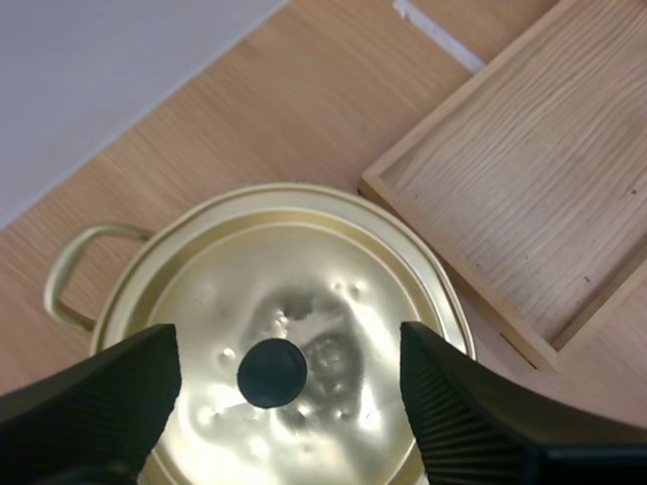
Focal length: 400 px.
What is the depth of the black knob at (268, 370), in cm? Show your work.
Actual size: about 2.6 cm
Edges: (248, 350), (295, 397)
Apparent size = sqrt((295 - 248)^2 + (397 - 350)^2) = 66 px
Distance = focal length * actual size / apparent size = 400 * 2.6 / 66 = 15.8 cm
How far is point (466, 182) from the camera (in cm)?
25.7
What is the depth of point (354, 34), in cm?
29.4
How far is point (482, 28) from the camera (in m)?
0.293
